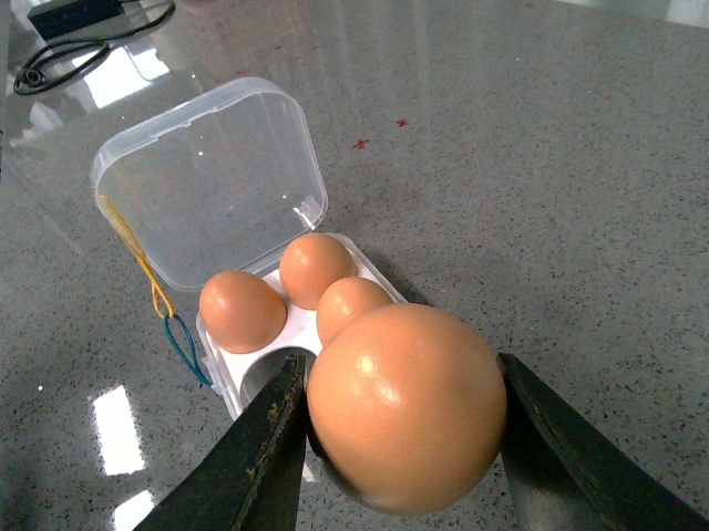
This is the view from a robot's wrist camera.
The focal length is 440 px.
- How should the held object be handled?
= Grip it gently and set it down softly, because its shell can crack easily.
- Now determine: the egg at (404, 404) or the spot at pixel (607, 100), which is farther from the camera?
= spot at pixel (607, 100)
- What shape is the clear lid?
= Rectangular with rounded corners
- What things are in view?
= Eggs, a plastic egg container, cords, a black cable, gripper fingers
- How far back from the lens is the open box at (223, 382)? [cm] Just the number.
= 21.5
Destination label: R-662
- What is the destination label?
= The destination label is R-662.
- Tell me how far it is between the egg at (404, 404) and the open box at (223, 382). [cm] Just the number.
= 15.9
